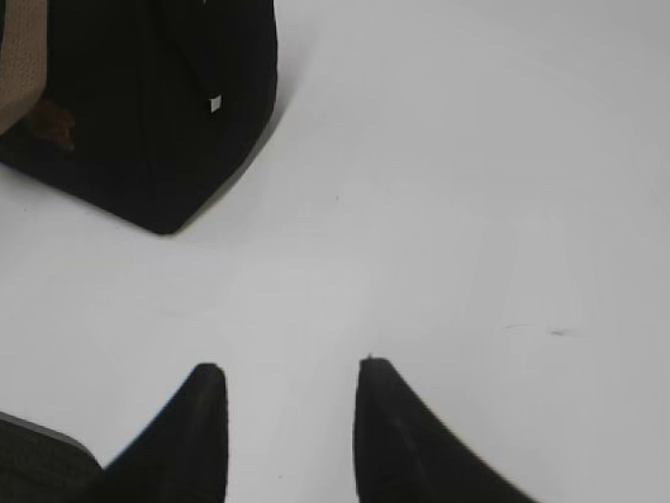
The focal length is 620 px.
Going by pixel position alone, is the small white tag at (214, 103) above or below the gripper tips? above
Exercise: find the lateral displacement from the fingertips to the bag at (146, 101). 81 mm to the left
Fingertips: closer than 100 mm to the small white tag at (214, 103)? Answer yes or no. no
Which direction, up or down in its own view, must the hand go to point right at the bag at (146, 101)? up
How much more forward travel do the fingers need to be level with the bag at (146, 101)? around 275 mm
